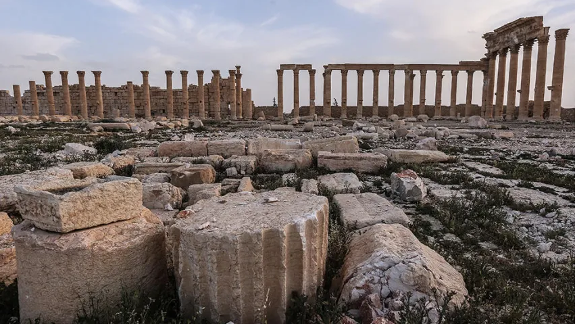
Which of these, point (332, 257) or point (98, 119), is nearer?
point (332, 257)

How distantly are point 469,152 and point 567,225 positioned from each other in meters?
7.39

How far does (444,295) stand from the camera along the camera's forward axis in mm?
2981

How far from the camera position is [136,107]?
132 ft

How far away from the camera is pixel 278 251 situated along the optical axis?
117 inches

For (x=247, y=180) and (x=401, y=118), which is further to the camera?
(x=401, y=118)

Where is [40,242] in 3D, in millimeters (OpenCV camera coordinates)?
(-1849, 601, 2899)

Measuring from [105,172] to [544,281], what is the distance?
7.48 meters

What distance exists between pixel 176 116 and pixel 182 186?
34443 millimetres

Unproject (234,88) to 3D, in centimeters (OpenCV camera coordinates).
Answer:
(-519, -710, 3768)

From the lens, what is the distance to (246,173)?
8.95m

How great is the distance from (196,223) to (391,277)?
5.26ft

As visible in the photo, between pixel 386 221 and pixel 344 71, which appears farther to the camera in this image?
pixel 344 71

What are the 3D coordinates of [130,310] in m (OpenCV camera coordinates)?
(-1.16, 1.10, 2.88)

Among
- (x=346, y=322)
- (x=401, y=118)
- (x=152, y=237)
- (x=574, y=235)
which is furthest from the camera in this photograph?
(x=401, y=118)

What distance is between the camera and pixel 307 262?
10.1ft

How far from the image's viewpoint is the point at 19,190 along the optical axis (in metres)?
3.18

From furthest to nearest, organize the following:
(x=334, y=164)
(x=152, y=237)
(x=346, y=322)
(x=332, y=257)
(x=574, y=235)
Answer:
(x=334, y=164) → (x=574, y=235) → (x=332, y=257) → (x=152, y=237) → (x=346, y=322)

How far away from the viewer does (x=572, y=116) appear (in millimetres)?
35807

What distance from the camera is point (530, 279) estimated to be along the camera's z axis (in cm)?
371

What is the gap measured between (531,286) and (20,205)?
15.0 ft

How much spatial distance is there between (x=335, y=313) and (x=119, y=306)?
5.32ft

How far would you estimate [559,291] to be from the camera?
11.2 ft
